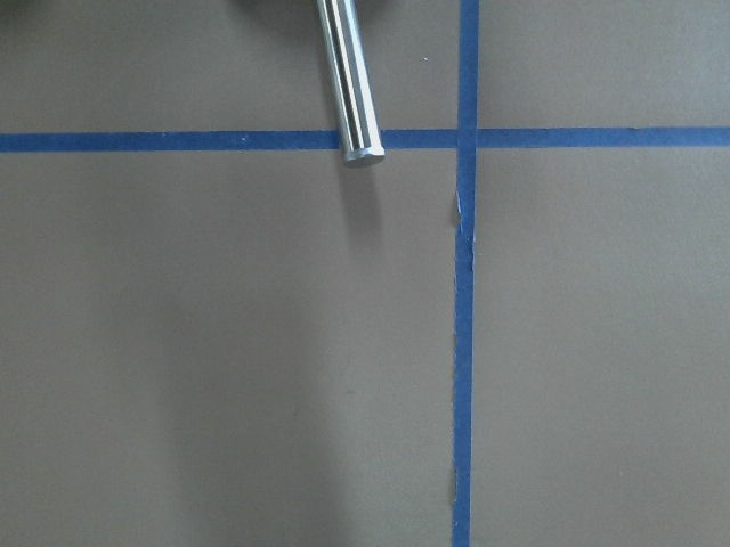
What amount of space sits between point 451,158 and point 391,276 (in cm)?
7.1

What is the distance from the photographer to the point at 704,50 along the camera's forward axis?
0.276m

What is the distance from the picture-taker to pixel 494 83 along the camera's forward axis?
0.278m

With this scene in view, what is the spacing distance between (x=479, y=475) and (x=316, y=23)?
262 millimetres

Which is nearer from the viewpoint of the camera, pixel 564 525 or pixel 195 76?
pixel 195 76

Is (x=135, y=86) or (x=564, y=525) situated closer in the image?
(x=135, y=86)

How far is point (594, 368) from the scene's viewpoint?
29.2 centimetres

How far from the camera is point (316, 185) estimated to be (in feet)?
0.931

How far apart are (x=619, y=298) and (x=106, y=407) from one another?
0.957 feet

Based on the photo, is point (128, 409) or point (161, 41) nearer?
point (161, 41)

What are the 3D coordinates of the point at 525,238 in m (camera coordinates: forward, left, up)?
(0.286, -0.086, 0.018)

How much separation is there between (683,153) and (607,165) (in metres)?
0.041

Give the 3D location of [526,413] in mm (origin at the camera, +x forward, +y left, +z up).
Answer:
(295, -89, -79)

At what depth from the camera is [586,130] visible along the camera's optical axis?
0.280 m

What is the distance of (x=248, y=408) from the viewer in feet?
0.971

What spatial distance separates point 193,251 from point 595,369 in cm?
23.1

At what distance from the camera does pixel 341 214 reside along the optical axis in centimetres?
28.5

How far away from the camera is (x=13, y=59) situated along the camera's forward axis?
27.8 centimetres

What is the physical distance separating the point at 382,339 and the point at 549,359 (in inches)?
3.65

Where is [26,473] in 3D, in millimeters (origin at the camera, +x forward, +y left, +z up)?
(301, 195, -116)

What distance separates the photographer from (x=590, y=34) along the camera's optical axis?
0.275 metres
